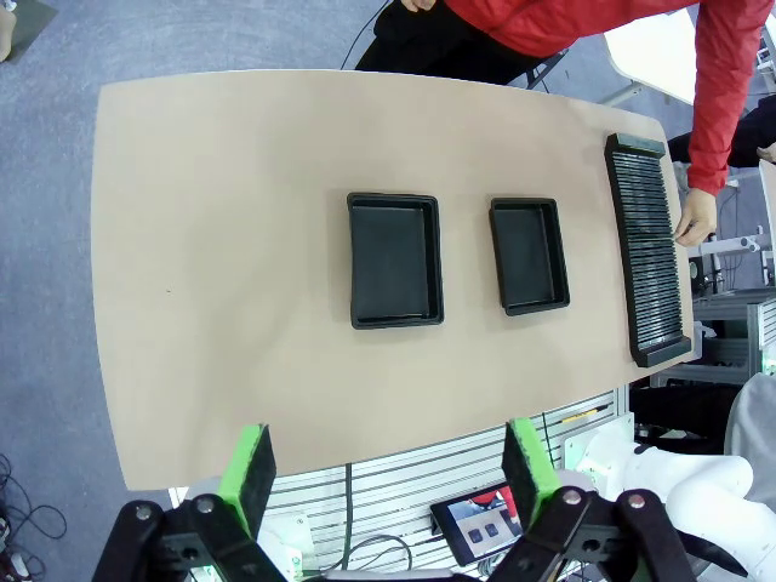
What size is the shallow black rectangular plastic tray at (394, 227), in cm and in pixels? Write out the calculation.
Actual size: about 18.8 cm
Opposite edges: (393, 195), (397, 325)
Size in pixels = sqrt((397 - 393)^2 + (325 - 195)^2) = 130 px
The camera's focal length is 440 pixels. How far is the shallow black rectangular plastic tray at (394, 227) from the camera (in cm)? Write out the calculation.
Distance = focal length * actual size / size in pixels = 440 * 18.8 / 130 = 63.6 cm
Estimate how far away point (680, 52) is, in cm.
98.3
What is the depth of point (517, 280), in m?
0.713
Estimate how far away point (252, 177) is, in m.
0.578
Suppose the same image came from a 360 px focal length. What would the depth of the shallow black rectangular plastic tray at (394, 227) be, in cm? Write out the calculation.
Distance = focal length * actual size / size in pixels = 360 * 18.8 / 130 = 52.1 cm
